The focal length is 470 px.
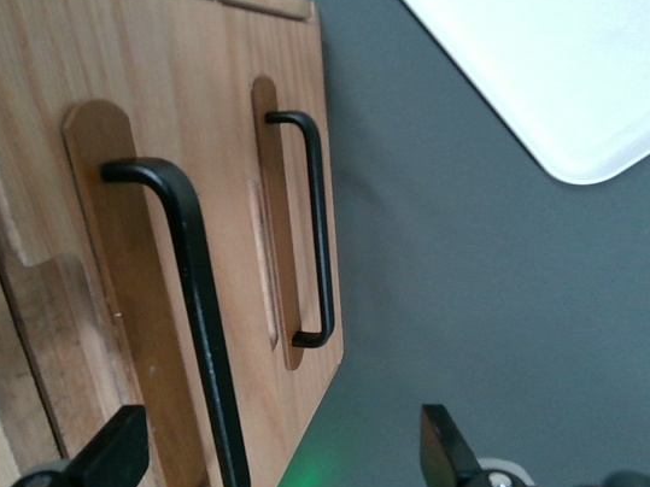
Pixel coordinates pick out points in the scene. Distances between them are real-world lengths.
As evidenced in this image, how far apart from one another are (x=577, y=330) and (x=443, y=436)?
349 millimetres

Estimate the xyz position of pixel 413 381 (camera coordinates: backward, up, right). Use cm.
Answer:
(-48.3, -14.4, 9.1)

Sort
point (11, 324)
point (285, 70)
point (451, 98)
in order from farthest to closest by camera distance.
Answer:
1. point (451, 98)
2. point (285, 70)
3. point (11, 324)

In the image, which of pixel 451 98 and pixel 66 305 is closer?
pixel 66 305

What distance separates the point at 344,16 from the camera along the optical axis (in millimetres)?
386

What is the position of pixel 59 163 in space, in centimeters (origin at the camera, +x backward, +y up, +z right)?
(-14.7, 2.6, -8.6)

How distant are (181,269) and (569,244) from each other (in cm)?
33.7

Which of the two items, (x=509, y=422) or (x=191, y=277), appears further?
(x=509, y=422)

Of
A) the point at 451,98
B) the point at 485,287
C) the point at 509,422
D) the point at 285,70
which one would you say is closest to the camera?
the point at 285,70

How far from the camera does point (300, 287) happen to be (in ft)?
1.151

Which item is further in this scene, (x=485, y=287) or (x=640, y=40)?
(x=485, y=287)

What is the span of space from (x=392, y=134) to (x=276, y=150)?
0.136 metres

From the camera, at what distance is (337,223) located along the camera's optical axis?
1.480 ft

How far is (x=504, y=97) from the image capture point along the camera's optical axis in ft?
1.191

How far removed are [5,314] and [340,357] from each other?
38.0 cm

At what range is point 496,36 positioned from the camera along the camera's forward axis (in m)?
0.351

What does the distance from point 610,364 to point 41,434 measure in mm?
432

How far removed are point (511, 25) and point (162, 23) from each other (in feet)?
0.863

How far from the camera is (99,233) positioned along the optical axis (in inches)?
6.28

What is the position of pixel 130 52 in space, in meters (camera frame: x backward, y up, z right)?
(-0.178, 0.074, -0.075)

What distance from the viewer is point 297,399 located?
366mm

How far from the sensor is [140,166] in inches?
6.11

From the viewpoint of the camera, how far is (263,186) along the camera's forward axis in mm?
295
